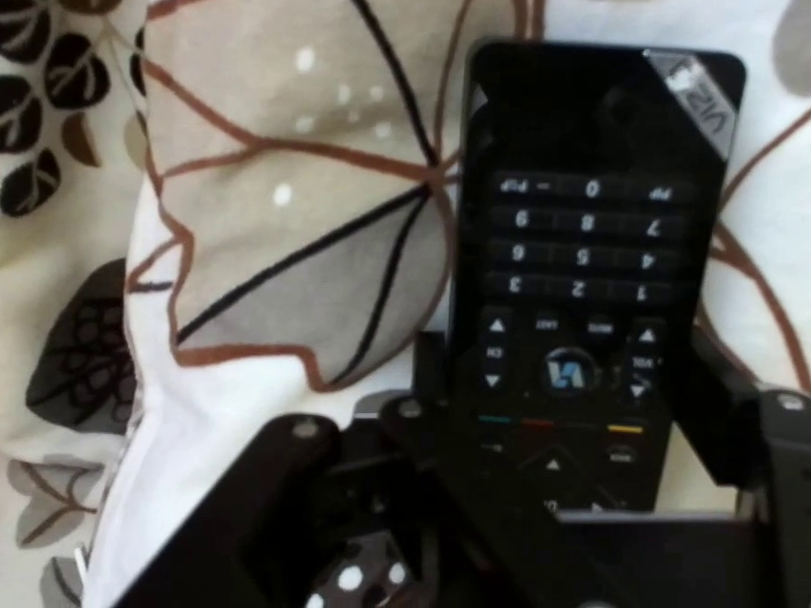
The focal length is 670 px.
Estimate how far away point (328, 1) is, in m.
0.119
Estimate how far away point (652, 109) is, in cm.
12.7
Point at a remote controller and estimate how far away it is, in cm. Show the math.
Location: (599, 123)
Opposite edges: (456, 268), (700, 286)
Span in the image = sqrt((700 - 456)^2 + (286 - 268)^2) = 245 px
Real span ≈ 5.1 cm
Depth = focal length * real span / span in the image = 670 * 5.1 / 245 = 13.9 cm
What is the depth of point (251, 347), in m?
0.144
